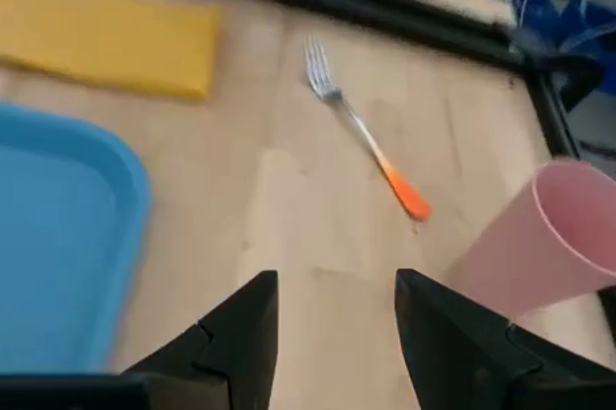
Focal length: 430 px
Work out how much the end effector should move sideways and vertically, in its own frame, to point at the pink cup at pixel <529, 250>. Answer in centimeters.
12.9 centimeters right, 5.5 centimeters down.
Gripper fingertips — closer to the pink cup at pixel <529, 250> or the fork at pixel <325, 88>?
The pink cup.
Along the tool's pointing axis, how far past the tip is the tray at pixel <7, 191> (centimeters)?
16.2 centimeters.
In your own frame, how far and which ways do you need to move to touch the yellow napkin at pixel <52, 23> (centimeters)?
20.7 centimeters left, 7.8 centimeters up, 28.4 centimeters forward.
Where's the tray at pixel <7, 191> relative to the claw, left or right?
Left.
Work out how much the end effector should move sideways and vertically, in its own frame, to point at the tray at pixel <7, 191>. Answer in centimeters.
19.2 centimeters left, 2.7 centimeters down.
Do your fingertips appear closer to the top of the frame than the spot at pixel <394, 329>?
Yes.
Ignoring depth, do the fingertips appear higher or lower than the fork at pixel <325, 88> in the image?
Lower.
